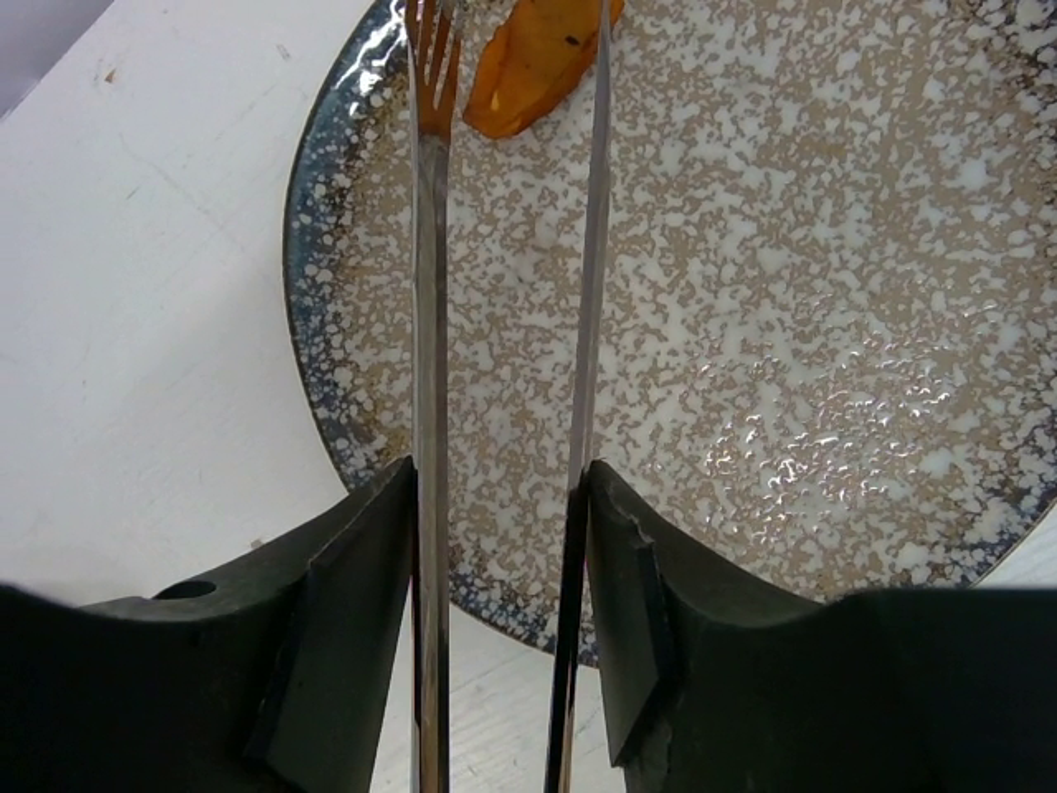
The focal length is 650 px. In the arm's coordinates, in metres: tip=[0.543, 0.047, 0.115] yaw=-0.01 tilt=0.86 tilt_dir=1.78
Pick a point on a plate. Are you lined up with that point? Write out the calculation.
Plate: at (828, 395)
Going straight down, the gripper lands at: (568, 440)
Error right in the image ≈ 0.086 m
Error up in the image ≈ 0.017 m
Image right, in the arm's axes = (cos(yaw), sin(yaw)) = (cos(-0.01), sin(-0.01)) = (1.000, -0.010)
Image up, in the arm's axes = (-sin(yaw), cos(yaw)) = (0.010, 1.000)
Move = error right × image right + error up × image up = 0.086 × (1.000, -0.010) + 0.017 × (0.010, 1.000) = (0.086, 0.016) m
Target = tip + move = (0.543, 0.047) + (0.086, 0.016) = (0.629, 0.063) m
Distance to move = √(0.086² + 0.016²) = 0.087 m
Lined up (within 0.02 m)? 0.087 ≥ 0.02, so no
